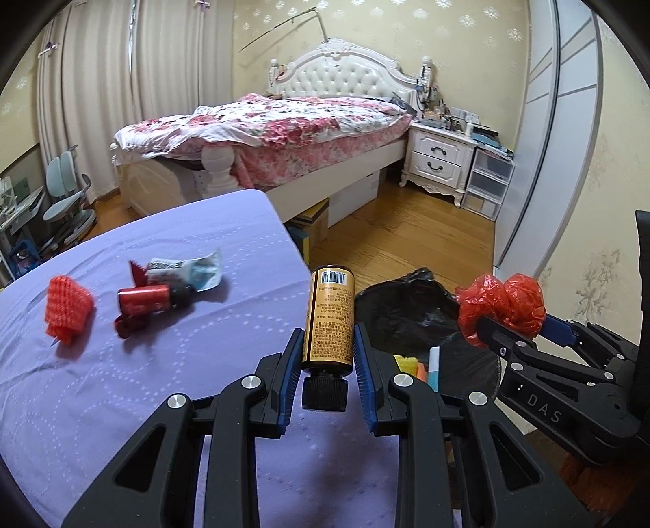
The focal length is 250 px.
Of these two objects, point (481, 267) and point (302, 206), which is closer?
point (302, 206)

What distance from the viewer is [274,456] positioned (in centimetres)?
11.9

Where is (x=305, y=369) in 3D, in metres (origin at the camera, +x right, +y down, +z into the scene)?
(-0.009, 0.043, 0.104)

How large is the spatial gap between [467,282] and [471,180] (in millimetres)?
989

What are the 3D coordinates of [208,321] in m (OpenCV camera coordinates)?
(-0.100, 0.041, 0.193)

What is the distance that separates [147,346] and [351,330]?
0.590ft

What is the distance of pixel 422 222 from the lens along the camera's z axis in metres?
1.493

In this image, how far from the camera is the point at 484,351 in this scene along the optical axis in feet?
1.055

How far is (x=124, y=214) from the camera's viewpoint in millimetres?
1581

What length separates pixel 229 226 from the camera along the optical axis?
300mm

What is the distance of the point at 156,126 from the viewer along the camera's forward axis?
1.186 m

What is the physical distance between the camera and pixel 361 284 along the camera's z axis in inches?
42.12

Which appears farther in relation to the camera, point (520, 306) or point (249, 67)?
point (249, 67)

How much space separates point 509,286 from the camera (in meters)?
0.141

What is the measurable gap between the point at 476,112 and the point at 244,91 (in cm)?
282.9

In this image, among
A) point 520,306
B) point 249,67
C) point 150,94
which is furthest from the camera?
point 249,67

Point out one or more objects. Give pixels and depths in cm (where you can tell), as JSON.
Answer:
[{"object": "red can", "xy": [146, 298], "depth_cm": 17.1}, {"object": "purple tablecloth", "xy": [122, 398]}, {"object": "wrapper", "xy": [195, 272], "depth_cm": 20.8}, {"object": "brown bottle", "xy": [329, 321], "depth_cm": 10.9}, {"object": "red foam net", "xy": [67, 310]}]

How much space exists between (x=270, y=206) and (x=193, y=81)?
3.052m
